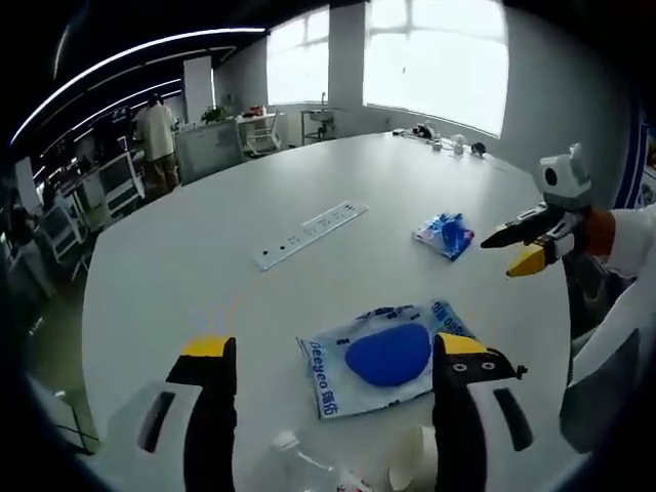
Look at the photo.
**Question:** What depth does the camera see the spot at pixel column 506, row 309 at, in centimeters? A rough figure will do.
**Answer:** approximately 27 cm

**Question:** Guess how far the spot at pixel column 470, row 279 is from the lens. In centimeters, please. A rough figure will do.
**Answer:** approximately 33 cm

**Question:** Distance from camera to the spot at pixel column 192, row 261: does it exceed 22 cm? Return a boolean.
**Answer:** true

